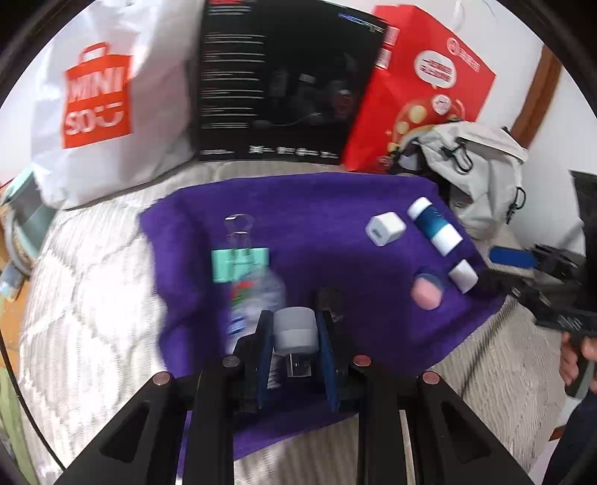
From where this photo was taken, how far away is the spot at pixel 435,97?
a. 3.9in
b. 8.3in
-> b
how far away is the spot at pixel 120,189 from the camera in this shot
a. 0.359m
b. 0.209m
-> b
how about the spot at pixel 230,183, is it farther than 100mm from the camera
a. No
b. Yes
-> b
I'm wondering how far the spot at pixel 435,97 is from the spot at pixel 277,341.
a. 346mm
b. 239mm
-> a
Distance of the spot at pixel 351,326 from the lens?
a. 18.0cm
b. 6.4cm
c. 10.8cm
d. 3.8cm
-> a
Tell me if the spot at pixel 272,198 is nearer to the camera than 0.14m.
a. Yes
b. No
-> b
